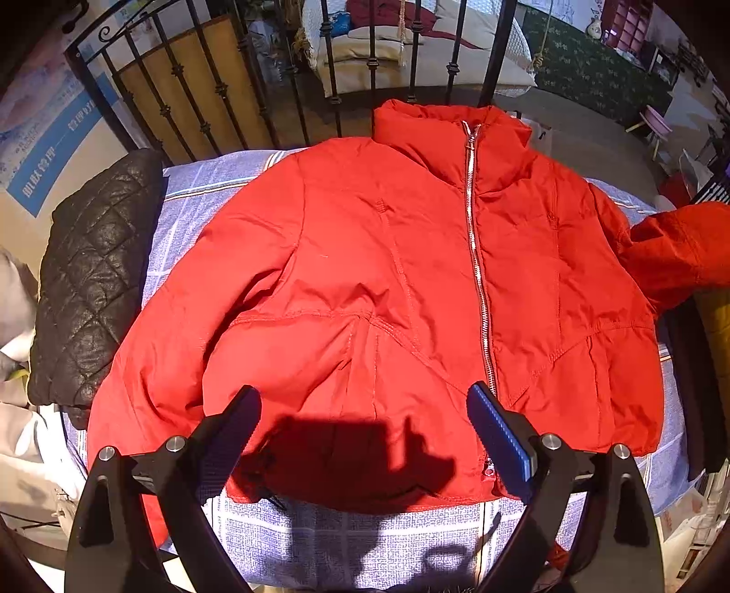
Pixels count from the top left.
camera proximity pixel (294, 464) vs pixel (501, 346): Pixel (294, 464)
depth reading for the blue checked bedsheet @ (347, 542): 21 cm
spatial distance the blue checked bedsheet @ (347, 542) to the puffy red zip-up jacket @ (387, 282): 27 cm
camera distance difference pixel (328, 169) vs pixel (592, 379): 9 cm
